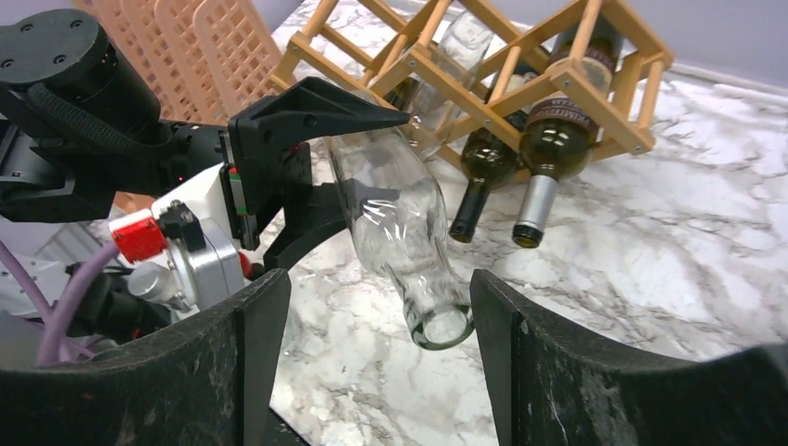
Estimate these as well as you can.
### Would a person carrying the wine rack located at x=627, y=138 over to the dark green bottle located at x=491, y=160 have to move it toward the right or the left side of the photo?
left

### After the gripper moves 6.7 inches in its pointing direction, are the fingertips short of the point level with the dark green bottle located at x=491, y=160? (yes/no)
yes

